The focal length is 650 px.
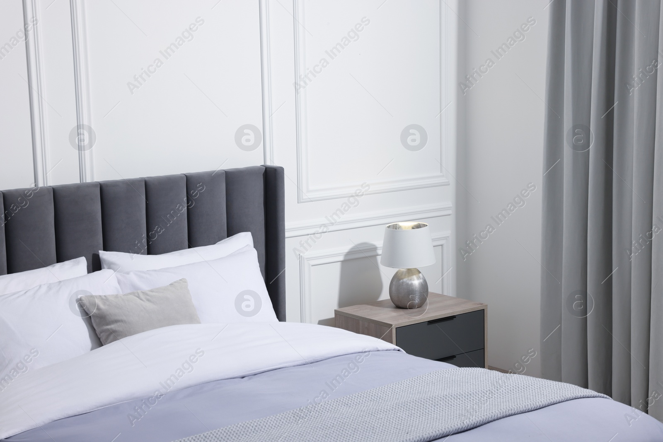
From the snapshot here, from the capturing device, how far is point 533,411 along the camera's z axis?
1851mm

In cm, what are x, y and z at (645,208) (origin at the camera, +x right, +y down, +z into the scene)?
(144, -5, 296)

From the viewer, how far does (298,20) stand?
10.8 feet

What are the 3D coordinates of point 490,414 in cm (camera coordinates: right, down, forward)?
(44, 54, 179)

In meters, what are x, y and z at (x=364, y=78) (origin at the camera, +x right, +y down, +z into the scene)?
(0.18, -0.79, 3.55)

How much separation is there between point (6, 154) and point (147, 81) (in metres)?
0.66

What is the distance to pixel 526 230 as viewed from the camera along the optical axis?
3.71 meters

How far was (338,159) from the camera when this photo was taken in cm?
349

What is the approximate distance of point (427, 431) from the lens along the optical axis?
1.69 m

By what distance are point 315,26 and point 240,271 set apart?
55.0 inches

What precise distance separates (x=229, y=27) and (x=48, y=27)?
820mm

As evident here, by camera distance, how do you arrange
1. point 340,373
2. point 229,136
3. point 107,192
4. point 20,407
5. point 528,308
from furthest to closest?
point 528,308 > point 229,136 > point 107,192 > point 340,373 > point 20,407

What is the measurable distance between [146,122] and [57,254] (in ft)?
2.29

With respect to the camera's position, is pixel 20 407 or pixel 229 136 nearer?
pixel 20 407

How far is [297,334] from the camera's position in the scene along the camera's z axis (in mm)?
2416

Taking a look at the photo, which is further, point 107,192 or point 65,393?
point 107,192

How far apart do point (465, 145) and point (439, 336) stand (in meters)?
1.31

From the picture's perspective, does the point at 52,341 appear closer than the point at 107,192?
Yes

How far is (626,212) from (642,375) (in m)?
0.76

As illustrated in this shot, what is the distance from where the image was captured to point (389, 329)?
3.11 metres

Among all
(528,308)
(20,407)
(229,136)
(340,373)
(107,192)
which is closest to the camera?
(20,407)

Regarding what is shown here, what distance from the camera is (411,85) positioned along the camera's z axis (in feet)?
12.3

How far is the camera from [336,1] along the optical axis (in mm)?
3416
